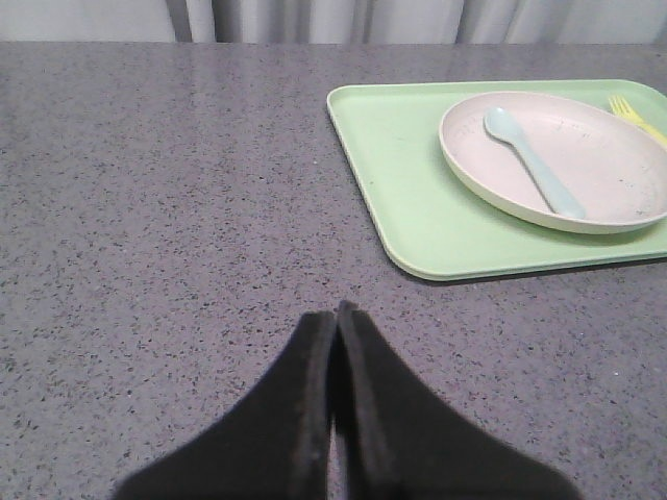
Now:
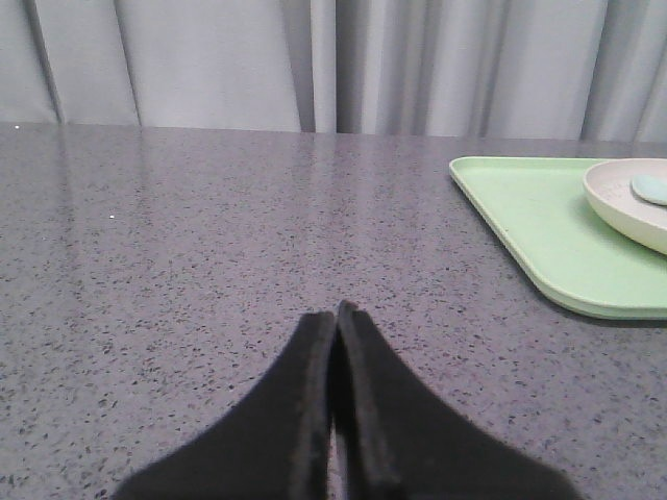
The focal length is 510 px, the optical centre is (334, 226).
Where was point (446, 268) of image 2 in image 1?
[316, 233]
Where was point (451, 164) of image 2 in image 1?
[329, 97]
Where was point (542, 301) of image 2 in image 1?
[390, 265]
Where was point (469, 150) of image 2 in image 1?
[350, 65]
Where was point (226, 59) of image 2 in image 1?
out of view
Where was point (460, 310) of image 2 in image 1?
[324, 283]
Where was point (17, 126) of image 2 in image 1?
out of view
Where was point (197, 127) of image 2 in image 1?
[57, 40]
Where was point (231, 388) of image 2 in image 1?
[130, 392]
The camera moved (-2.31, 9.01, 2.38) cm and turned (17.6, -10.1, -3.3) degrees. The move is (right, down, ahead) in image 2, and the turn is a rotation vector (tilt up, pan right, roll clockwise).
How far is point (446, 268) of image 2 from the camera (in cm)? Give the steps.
In image 1: (316, 233)
Lens distortion: small
Without the rotation = (316, 233) rotated by (-17.6, 10.1, 3.3) degrees = (403, 398)
Shift in y = 398 - 268 = 130 px
Pixels from centre = 398 - 226 = 172 px
Depth = (focal length * move down - pixels from centre * move ahead) / shift = (510 * 9.01 - 172 * 2.38) / 130 = (4595.1 - 409.36) / 130 = 4185.74 / 130 = 32.2 cm
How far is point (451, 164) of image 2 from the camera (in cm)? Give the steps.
In image 1: (329, 97)
Lens distortion: small
Without the rotation = (329, 97) rotated by (-17.6, 10.1, 3.3) degrees = (422, 258)
Shift in y = 258 - 164 = 94 px
Pixels from centre = 258 - 226 = 32 px
Depth = (focal length * move down - pixels from centre * move ahead) / shift = (510 * 9.01 - 32 * 2.38) / 94 = (4595.1 - 76.16) / 94 = 4518.94 / 94 = 48.1 cm
